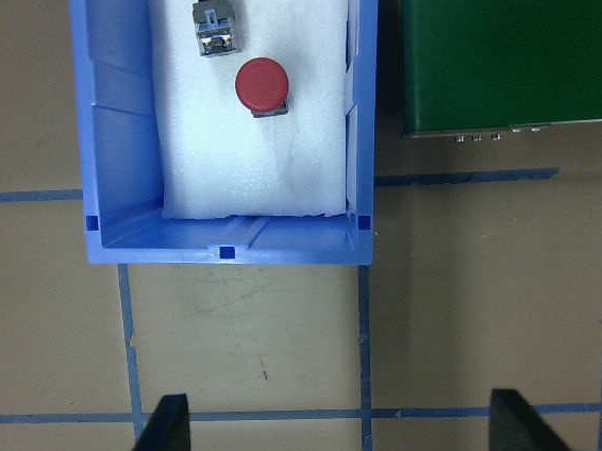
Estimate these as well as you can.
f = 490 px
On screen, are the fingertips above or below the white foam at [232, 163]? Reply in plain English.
The fingertips appear below the white foam at [232, 163] in the 2D image.
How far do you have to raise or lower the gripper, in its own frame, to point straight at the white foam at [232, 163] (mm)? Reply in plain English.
Shift 83 mm up.
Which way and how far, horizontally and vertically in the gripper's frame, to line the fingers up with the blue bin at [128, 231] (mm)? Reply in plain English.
It's 147 mm left and 29 mm up.
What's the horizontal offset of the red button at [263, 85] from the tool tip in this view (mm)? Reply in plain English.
It's 39 mm left.
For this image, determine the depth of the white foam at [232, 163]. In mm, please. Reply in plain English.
Close to 439 mm.
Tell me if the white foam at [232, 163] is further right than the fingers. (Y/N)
N
